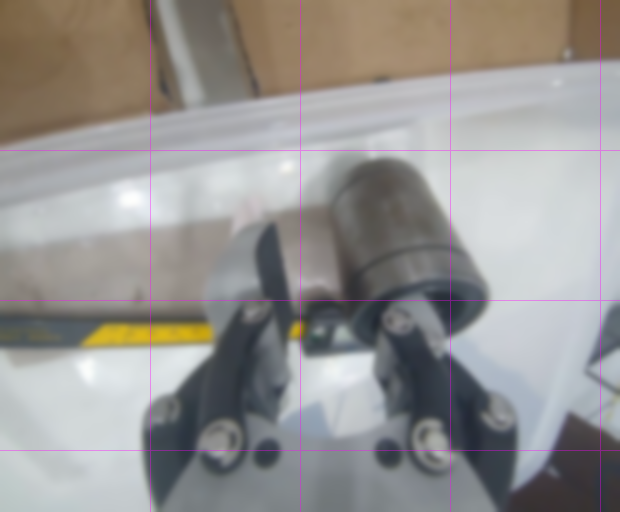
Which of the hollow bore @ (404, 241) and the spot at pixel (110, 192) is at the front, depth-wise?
the hollow bore @ (404, 241)

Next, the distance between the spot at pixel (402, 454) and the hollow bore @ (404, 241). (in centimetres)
6.3 cm

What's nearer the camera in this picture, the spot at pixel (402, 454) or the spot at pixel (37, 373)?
the spot at pixel (402, 454)

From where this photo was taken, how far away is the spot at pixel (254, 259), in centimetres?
10.9 cm

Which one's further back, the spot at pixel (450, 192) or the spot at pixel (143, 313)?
the spot at pixel (450, 192)

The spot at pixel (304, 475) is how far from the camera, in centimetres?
5.6 cm

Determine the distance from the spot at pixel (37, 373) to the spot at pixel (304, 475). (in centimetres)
16.7 cm

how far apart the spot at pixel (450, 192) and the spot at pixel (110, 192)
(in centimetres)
18.4 cm

